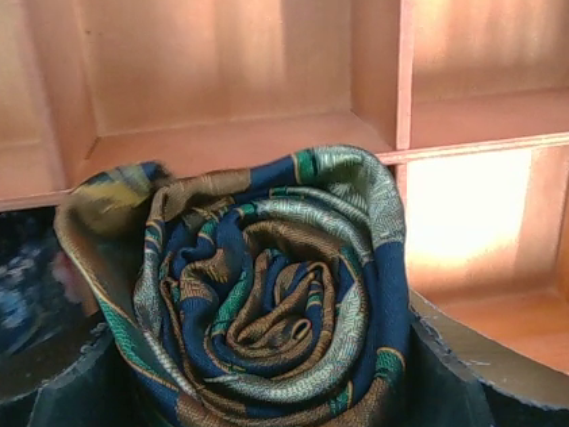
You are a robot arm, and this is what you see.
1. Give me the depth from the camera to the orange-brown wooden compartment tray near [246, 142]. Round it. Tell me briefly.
Close to 15 cm.
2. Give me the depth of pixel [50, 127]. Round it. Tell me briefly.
Close to 12 cm.
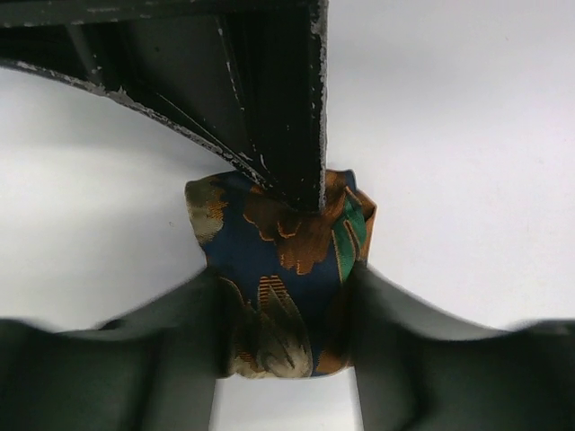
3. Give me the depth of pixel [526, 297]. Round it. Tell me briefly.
Close to 17 cm.
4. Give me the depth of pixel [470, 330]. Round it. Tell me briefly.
Close to 7 cm.
